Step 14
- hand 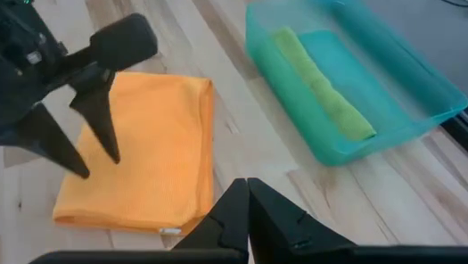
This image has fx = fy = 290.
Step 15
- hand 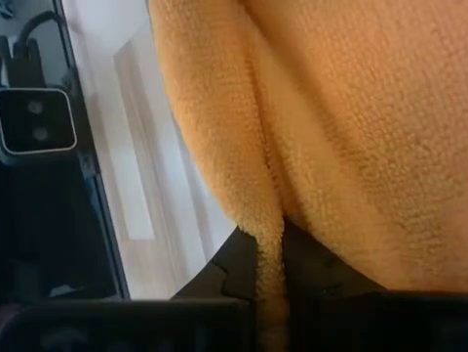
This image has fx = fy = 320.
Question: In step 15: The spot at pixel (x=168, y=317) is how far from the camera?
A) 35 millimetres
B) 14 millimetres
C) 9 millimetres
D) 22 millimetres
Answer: A

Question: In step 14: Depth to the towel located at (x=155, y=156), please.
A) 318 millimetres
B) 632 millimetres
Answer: A

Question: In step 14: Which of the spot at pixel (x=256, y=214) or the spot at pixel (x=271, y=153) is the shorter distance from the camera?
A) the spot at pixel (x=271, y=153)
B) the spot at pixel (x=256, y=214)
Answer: B

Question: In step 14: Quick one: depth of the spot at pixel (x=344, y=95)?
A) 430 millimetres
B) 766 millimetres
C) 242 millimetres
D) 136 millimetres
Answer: A

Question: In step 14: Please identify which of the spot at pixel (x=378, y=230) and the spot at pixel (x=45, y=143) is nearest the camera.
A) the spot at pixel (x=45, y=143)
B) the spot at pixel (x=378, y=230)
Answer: A

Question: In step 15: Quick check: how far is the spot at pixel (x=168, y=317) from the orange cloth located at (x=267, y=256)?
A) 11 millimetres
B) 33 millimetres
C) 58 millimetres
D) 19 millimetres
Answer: C

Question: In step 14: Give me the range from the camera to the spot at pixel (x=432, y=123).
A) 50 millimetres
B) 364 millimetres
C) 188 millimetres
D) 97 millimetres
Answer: B

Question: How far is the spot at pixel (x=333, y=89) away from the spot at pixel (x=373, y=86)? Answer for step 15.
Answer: 11 millimetres

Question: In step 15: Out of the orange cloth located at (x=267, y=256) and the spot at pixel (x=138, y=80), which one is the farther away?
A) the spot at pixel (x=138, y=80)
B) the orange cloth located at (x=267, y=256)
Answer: A

